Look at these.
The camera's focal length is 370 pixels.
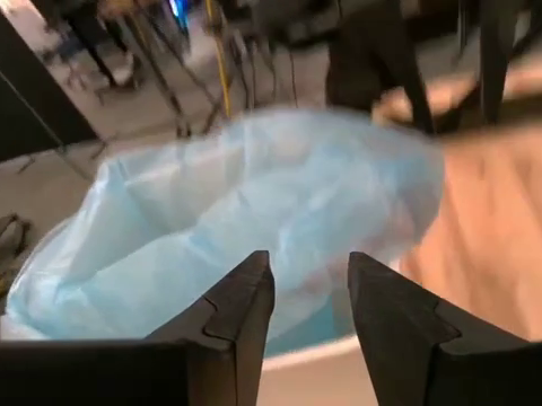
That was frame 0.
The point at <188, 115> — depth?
307.5 cm from the camera.
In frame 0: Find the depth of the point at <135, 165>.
Approximately 27.5 cm.
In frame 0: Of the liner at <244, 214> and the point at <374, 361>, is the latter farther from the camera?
no
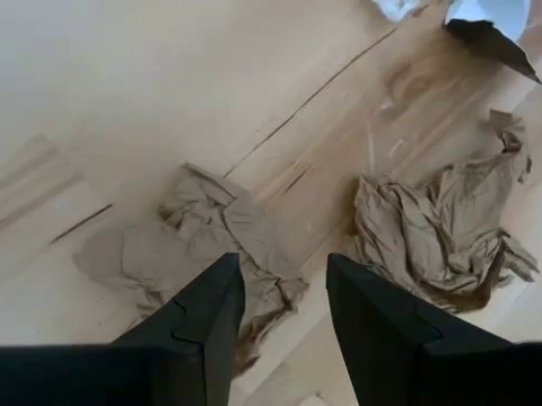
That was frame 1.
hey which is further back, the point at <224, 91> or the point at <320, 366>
Probably the point at <320, 366>.
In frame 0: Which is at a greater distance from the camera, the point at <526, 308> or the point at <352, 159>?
That's the point at <526, 308>.
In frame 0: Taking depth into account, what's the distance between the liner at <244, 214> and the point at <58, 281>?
My estimate is 10.9 cm.
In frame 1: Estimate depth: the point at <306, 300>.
Roughly 16.4 cm from the viewpoint.
